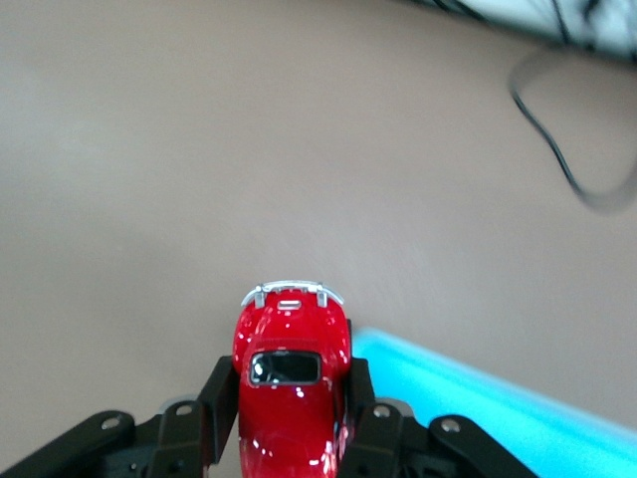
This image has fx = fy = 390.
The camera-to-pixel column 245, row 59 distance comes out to 14.6 in.
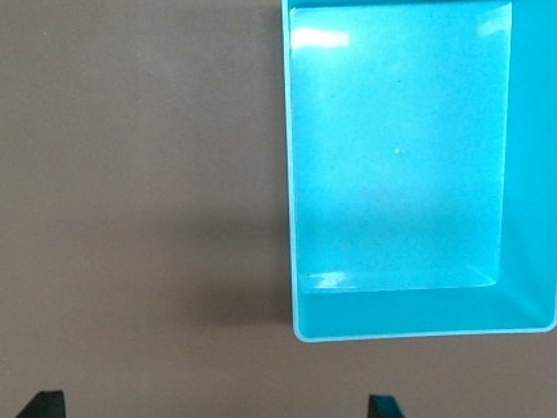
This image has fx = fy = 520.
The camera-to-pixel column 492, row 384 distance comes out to 23.0 in.
